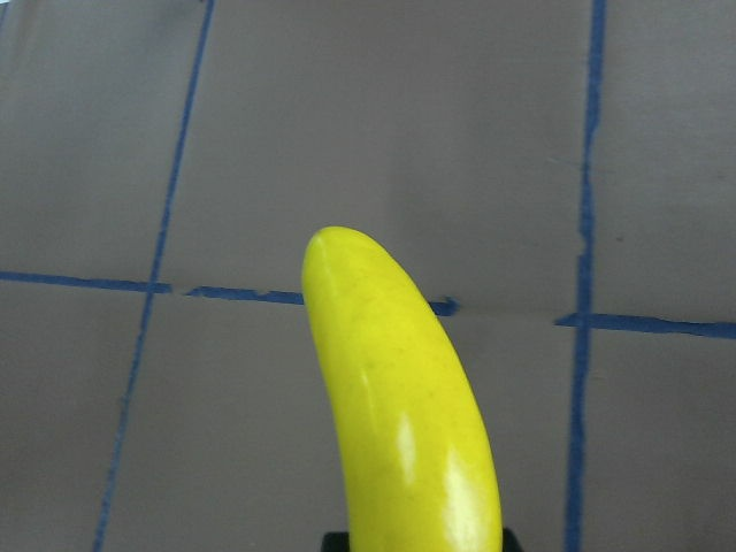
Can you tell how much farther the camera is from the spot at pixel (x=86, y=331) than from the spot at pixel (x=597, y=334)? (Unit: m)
0.192 meters.
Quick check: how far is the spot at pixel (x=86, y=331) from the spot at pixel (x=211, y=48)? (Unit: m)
0.326 meters.
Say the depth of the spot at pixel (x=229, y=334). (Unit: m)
0.475 meters.
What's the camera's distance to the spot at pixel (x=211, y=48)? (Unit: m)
0.572 meters.
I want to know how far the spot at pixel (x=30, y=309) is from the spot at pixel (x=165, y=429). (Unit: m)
0.245 meters.
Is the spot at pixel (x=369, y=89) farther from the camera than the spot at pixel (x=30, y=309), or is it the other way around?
The spot at pixel (x=30, y=309).
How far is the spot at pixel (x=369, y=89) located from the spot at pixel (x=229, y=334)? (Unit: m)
0.253 meters.
